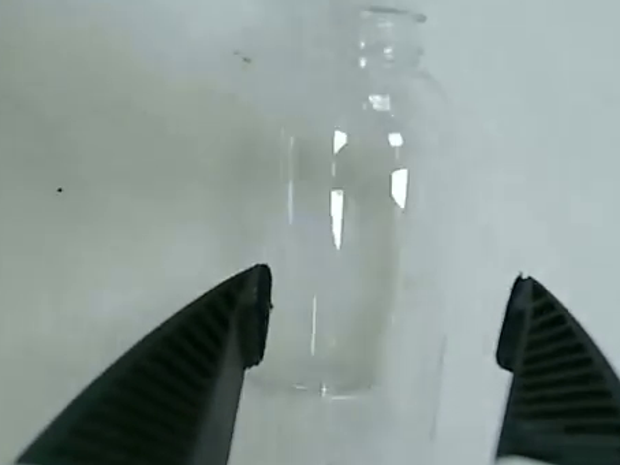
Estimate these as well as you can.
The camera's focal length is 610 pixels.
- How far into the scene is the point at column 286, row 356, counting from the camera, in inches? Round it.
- 7 in
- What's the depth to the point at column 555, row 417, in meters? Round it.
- 0.09 m
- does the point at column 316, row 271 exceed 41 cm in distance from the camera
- nope
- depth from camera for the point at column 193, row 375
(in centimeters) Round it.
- 10 cm
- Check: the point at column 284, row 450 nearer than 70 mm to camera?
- nope
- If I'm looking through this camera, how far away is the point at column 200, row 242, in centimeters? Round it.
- 16 cm
